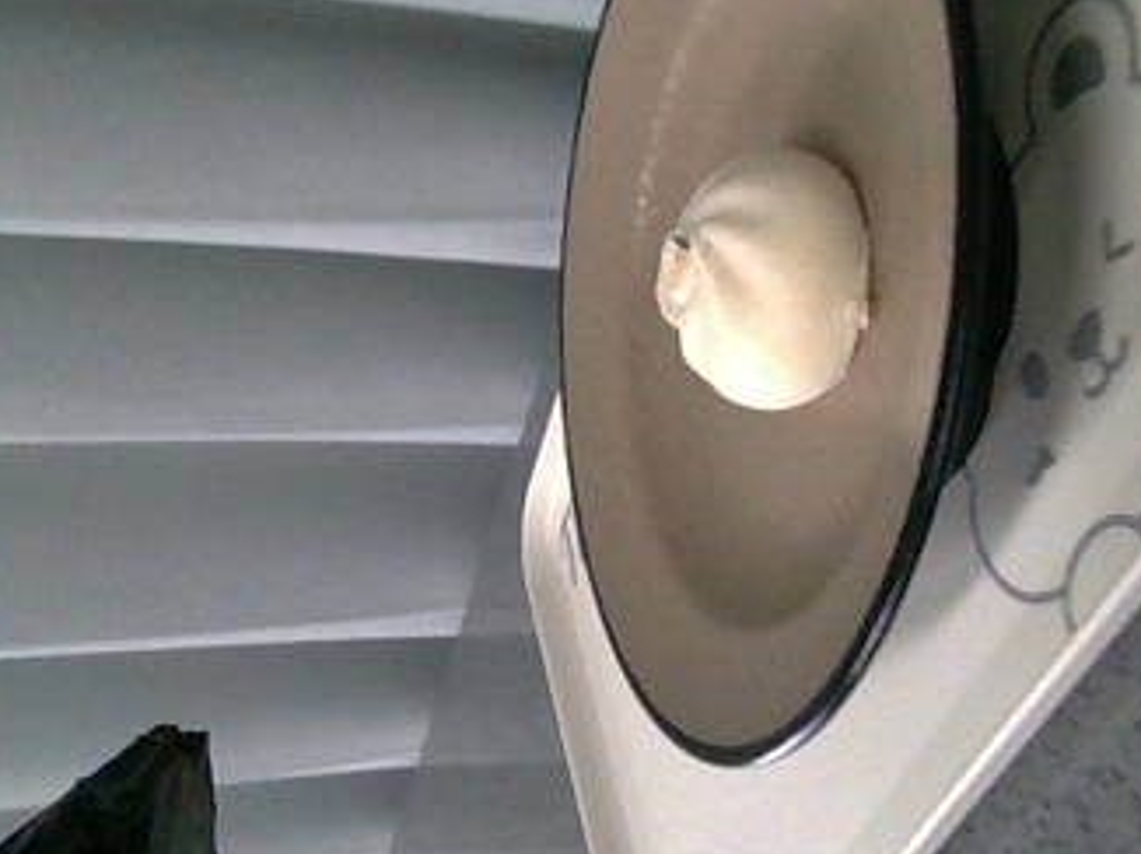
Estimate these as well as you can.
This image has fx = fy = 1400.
Input: After spinning the image half a turn, is the bun on the right-hand side?
Output: no
Input: Should a centred tool travel towards or away from the left side of the frame to grab the bun?
Output: away from
